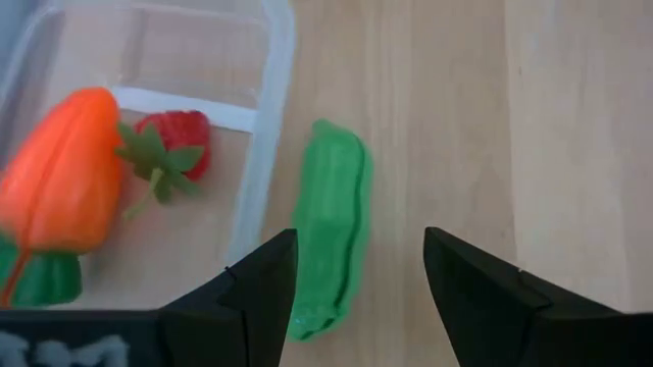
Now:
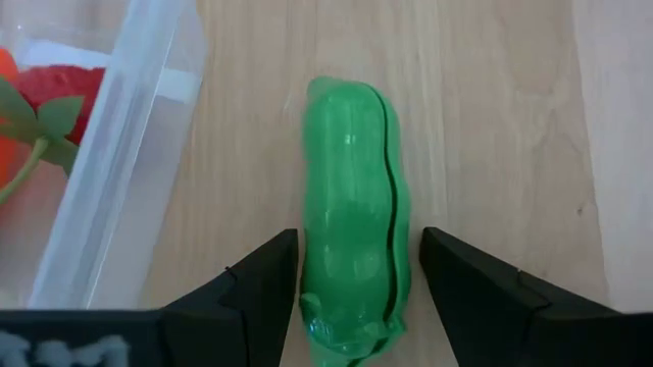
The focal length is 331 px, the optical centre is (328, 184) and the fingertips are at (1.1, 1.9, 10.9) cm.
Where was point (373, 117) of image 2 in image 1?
[352, 159]
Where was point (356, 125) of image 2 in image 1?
[339, 163]
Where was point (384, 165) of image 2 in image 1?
[353, 197]
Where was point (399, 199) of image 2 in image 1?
[362, 221]
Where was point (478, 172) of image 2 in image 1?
[429, 201]
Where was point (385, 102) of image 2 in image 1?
[363, 146]
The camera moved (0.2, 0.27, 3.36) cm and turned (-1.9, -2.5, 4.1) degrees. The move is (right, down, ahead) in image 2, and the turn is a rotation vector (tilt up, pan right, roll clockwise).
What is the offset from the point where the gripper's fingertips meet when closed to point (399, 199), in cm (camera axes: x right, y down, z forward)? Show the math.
Match in image 1: (362, 221)
Lens distortion: small, but there's too little parallax to triangulate reliably
Depth ≈ 9.0 cm
Right of the camera = (x − centre x) × depth ÷ focal length = (399 − 328) × 9.0 ÷ 331 = 1.9 cm
Down from the camera = (y − centre y) × depth ÷ focal length = (199 − 184) × 9.0 ÷ 331 = 0.4 cm
Offset = (right, down, depth) − fingertips = (1.9, 0.4, 9.0) − (1.1, 1.9, 10.9) = (0.8, -1.5, -1.9) cm
Between the fingers? no
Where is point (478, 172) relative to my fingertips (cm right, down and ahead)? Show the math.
Match in image 1: (429, 201)
Lens distortion: small
Without the rotation = (429, 201) rotated by (1.9, 2.5, -4.1) degrees = (445, 182)
Disparity in x = 445 − 478 = -33 px
Pixels from centre = 445 − 328 = 117 px
Depth = (focal length × move right − pixels from centre × move ahead) ÷ disparity = (331 × 0.2 − 117 × 3.36) ÷ (-33) = (66.2 − 393.12) ÷ (-33) = -326.92 ÷ (-33) = 9.9 cm
Right of the camera = (x − centre x) × depth ÷ focal length = (478 − 328) × 9.9 ÷ 331 = 4.5 cm
Down from the camera = (y − centre y) × depth ÷ focal length = (172 − 184) × 9.9 ÷ 331 = -0.4 cm
Offset = (right, down, depth) − fingertips = (4.5, -0.4, 9.9) − (1.1, 1.9, 10.9) = (3.4, -2.3, -1.0) cm
Between the fingers? no
